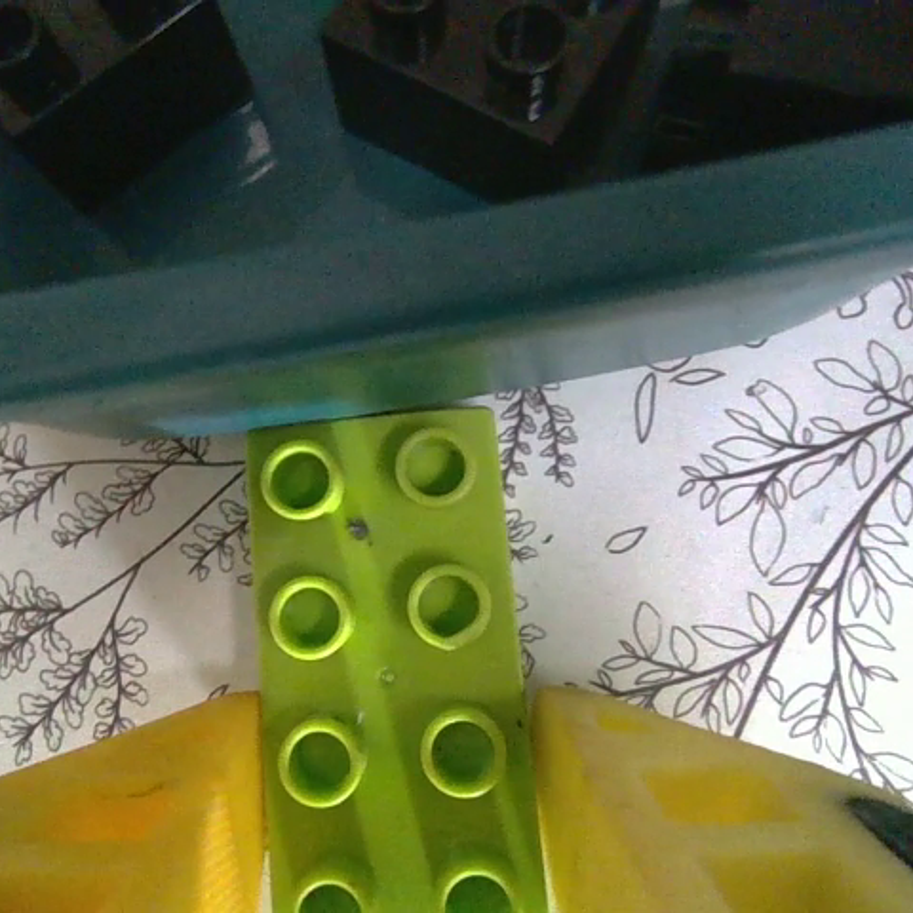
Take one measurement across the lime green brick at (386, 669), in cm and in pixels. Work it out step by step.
Real size ≈ 3.0 cm
Edges: (264, 680), (518, 659)
Size in the image = sqrt((518 - 264)^2 + (680 - 659)^2) = 255 px
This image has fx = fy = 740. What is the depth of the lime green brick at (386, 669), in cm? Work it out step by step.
Distance from the camera = focal length * real size / size in the image = 740 * 3.0 / 255 = 8.7 cm
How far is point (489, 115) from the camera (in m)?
0.086
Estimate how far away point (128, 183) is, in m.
0.107
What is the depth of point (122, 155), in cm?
10.2
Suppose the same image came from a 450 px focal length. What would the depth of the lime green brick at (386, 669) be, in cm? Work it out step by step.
Distance from the camera = focal length * real size / size in the image = 450 * 3.0 / 255 = 5.3 cm
